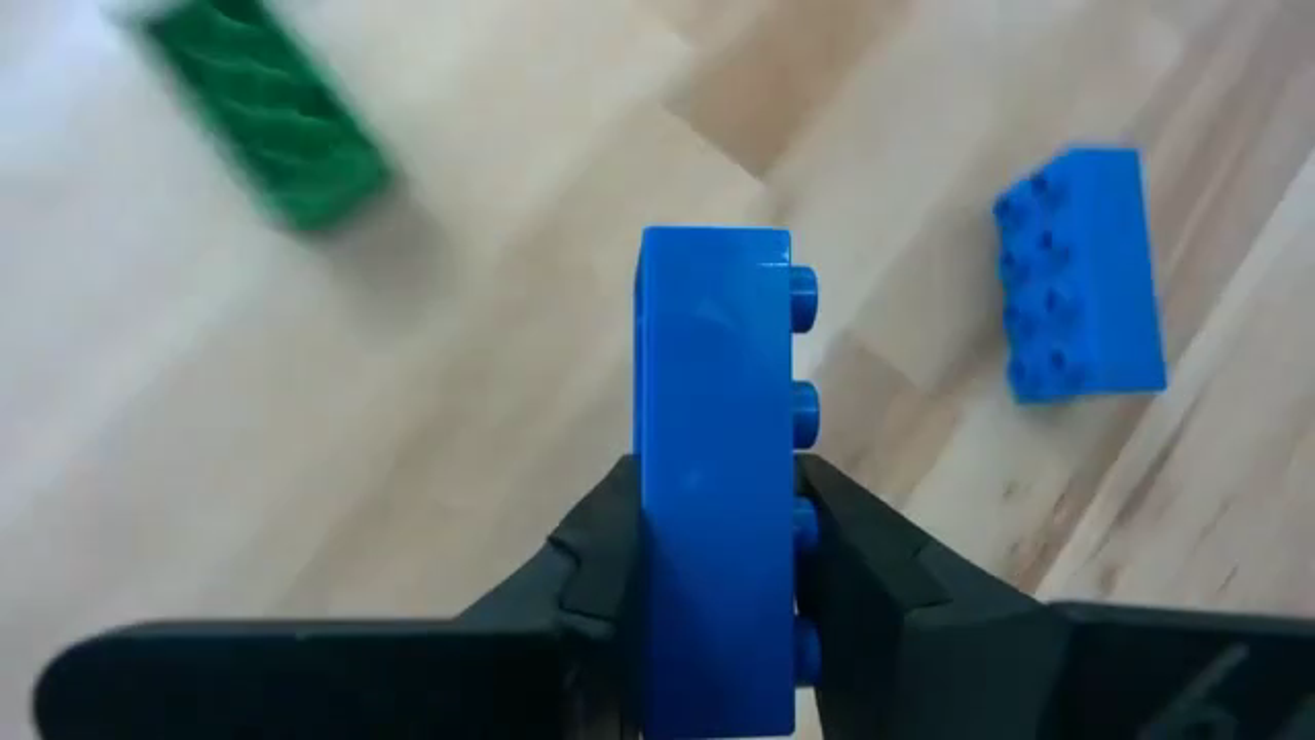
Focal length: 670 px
Q: Estimate the physical length of the blue block seen at (1071, 214) from the picture.
A: 2.5in
Q: Measure the green block seen at (309, 157) to the blue block seen at (1071, 214), straight line.
A: 7.7in
